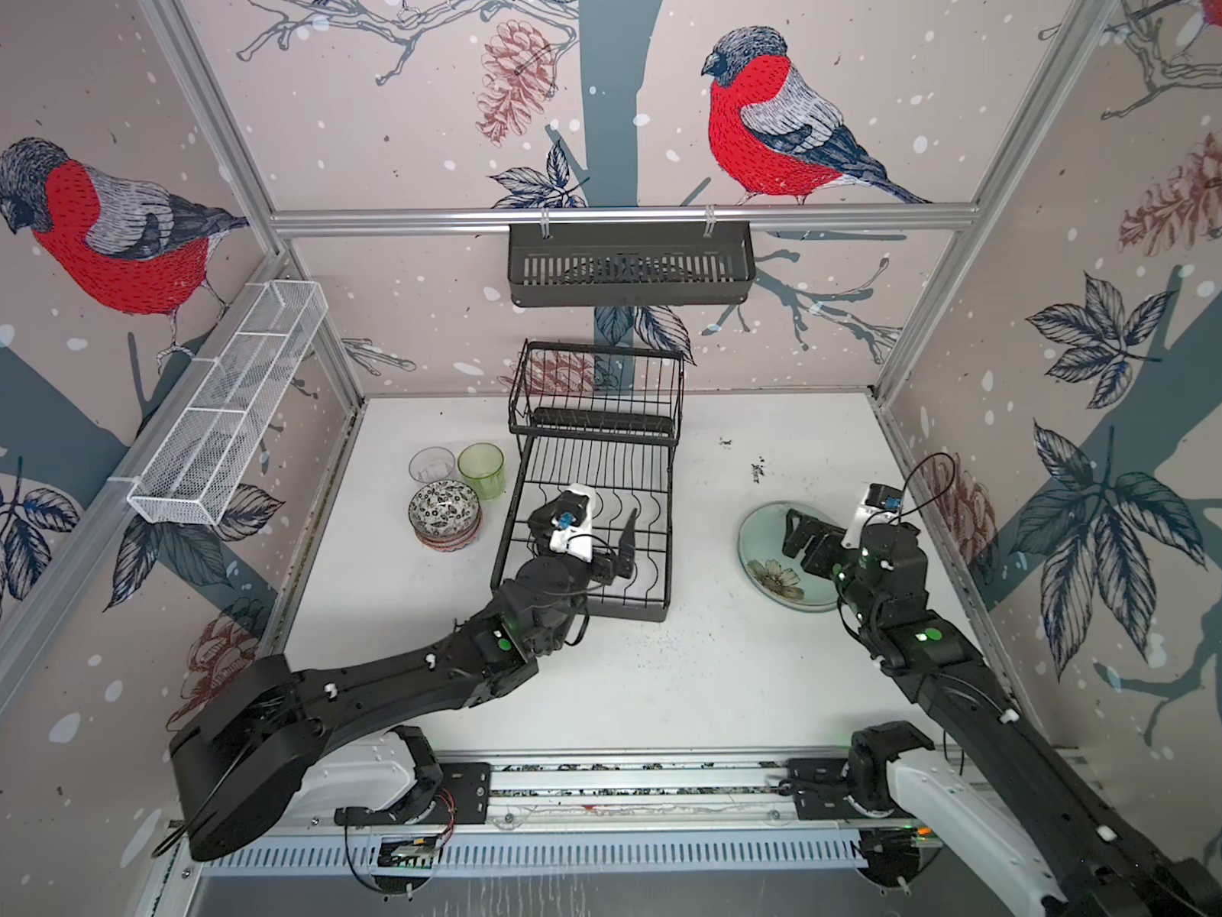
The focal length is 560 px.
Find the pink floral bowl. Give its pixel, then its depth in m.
(449, 508), 0.990 m
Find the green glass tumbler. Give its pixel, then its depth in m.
(480, 464), 1.033 m
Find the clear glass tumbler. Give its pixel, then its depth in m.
(440, 464), 1.059 m
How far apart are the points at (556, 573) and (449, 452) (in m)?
0.509
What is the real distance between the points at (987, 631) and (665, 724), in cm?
58.5
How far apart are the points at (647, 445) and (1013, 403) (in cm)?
58.8
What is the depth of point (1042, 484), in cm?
81.5
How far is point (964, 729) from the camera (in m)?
0.517
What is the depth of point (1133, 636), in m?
0.686
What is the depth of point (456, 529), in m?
0.971
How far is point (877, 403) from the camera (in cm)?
126.0
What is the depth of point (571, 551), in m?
0.663
